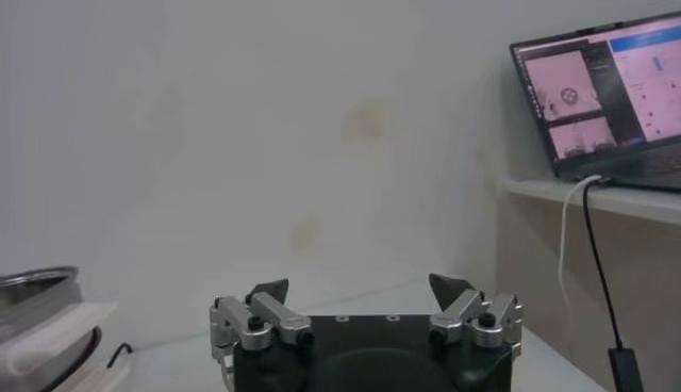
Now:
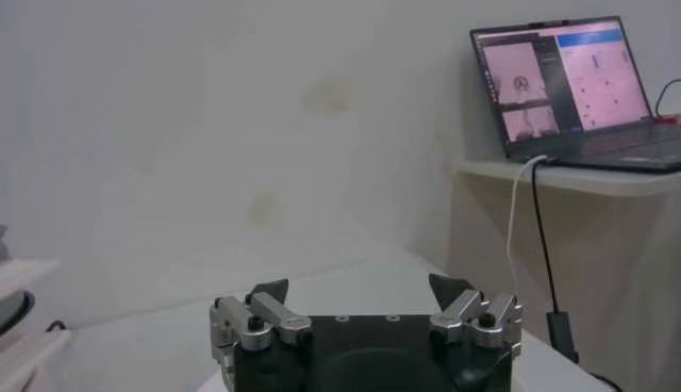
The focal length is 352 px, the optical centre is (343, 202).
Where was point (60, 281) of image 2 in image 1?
[126, 307]
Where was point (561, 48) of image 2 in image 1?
[615, 53]
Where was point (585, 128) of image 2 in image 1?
[649, 138]
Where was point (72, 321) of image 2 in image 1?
[138, 343]
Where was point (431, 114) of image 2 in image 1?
[472, 134]
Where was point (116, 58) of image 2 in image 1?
[170, 104]
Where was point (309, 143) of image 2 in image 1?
[347, 170]
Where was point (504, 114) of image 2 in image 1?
[551, 130]
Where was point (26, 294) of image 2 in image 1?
[94, 330]
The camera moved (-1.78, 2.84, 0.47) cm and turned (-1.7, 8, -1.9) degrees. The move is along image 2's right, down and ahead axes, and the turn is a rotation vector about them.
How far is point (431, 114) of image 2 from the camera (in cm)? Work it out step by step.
Same point in image 1: (472, 134)
Lens distortion: small
With the camera's turn undone = (472, 134) rotated by (1.7, -8, 1.9) degrees = (421, 129)
Disparity in y = 129 - 114 = 15 px
Pixels from centre = 129 - 202 = -73 px
Depth = (focal length * move down - pixels from centre * move ahead) / disparity = (352 * 2.84 - (-73) * 0.47) / 15 = (999.68 - (-34.31)) / 15 = 1033.99 / 15 = 68.9 cm
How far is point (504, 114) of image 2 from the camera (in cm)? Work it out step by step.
Same point in image 1: (551, 130)
Lens distortion: small
With the camera's turn undone = (551, 130) rotated by (1.7, -8, 1.9) degrees = (493, 130)
Disparity in y = 130 - 114 = 16 px
Pixels from centre = 130 - 202 = -72 px
Depth = (focal length * move down - pixels from centre * move ahead) / disparity = (352 * 2.84 - (-72) * 0.47) / 16 = (999.68 - (-33.84)) / 16 = 1033.52 / 16 = 64.6 cm
